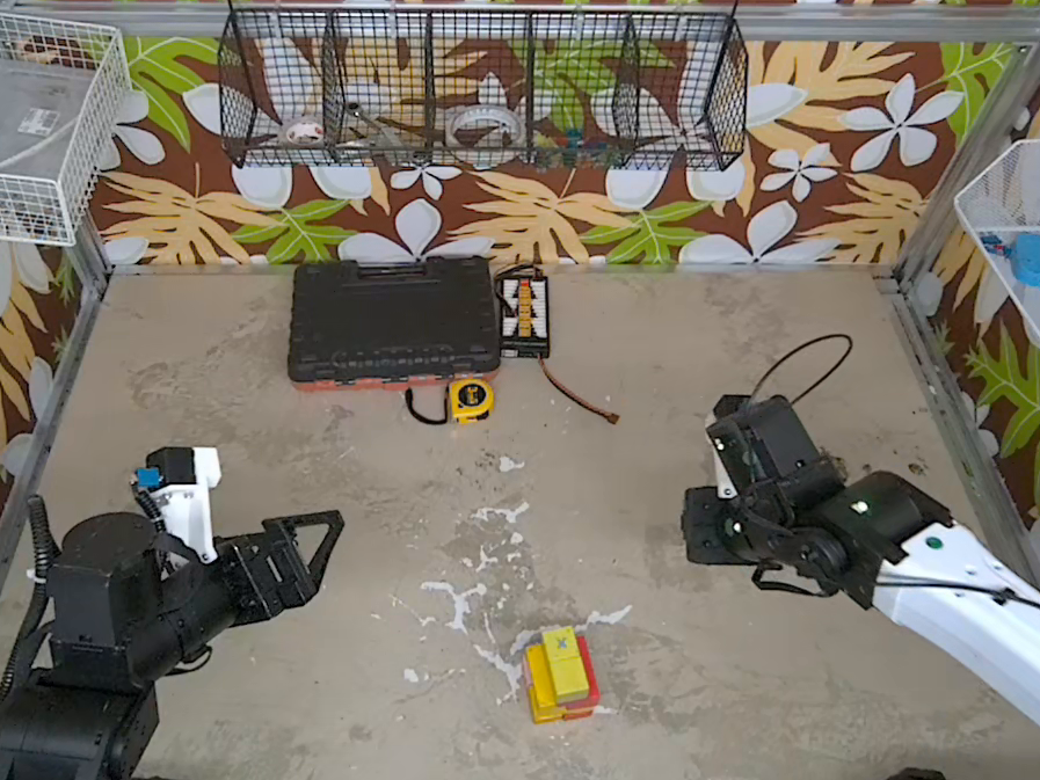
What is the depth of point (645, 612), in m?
0.92
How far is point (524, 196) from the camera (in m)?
1.17
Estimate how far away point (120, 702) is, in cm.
51.8
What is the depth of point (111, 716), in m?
0.51
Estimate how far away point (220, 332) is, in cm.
117.2
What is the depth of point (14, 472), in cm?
105.6
